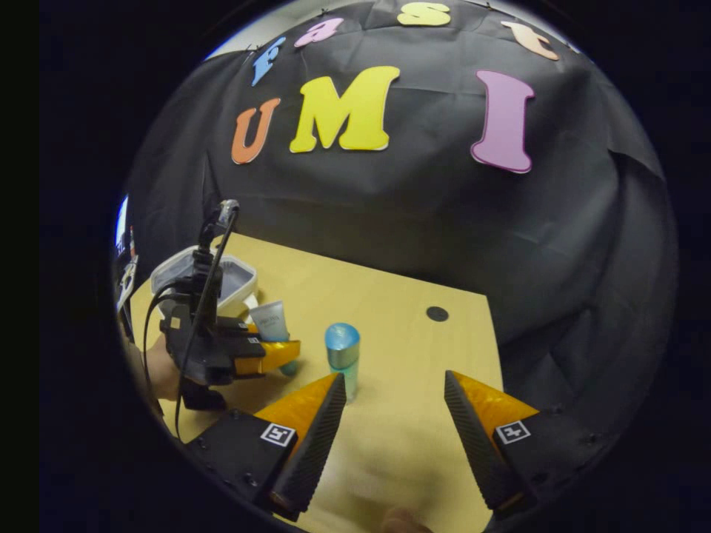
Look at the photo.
[request] Verify: point (384, 109) has smaller depth from the camera than point (221, 425). Answer in JSON.
[reply] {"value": false}
[request] Let me know the depth of point (275, 187). Use inches. Round it. Answer in JSON.
[reply] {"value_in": 29}
[request] Quick one: depth of point (529, 237)? Use inches. Round it. Answer in JSON.
[reply] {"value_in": 22}
[request] Depth to point (348, 111), please. Use inches. Round it. Answer in JSON.
[reply] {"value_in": 22}
[request] I'm checking: point (289, 227) further than 60 inches from the camera? Answer in JSON.
[reply] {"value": false}
